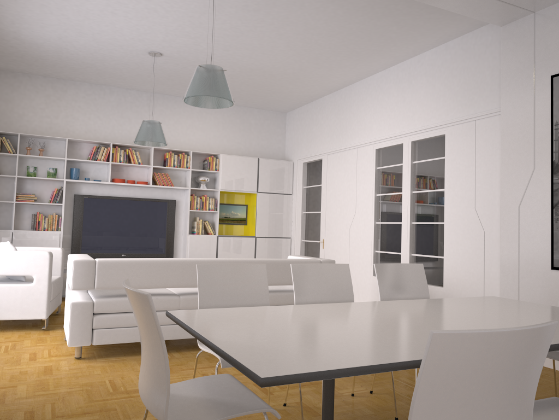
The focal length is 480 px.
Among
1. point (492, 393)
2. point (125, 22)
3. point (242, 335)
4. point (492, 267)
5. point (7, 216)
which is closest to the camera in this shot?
point (492, 393)

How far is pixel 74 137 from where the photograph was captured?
8.01 m

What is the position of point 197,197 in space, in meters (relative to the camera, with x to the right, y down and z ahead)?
(-1.45, -0.05, 8.57)

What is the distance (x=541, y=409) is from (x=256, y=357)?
1191 millimetres

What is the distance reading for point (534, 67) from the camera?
465cm

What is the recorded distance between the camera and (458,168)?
5.64 meters

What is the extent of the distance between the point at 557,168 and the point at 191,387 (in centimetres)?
383

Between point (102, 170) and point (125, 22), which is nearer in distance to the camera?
point (125, 22)

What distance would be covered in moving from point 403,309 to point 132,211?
6302 millimetres

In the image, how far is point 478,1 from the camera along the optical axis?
4.50 metres

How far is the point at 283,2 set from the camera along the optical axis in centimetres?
501

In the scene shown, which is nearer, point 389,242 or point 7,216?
point 389,242

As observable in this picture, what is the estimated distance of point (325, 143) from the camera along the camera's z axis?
837 centimetres

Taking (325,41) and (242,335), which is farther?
(325,41)

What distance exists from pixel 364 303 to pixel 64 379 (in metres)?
2.31

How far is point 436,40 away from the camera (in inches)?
231

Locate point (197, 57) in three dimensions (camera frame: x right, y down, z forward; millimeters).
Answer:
(-1132, -1975, 6711)

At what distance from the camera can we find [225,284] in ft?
10.1

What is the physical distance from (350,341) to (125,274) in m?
2.84

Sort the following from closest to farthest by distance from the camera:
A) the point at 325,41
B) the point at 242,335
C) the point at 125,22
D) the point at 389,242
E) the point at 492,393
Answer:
1. the point at 492,393
2. the point at 242,335
3. the point at 125,22
4. the point at 325,41
5. the point at 389,242

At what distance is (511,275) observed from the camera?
4744mm

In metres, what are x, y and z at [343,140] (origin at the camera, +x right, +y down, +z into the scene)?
(1.04, -0.96, 7.85)

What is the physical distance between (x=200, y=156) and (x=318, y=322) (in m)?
6.88
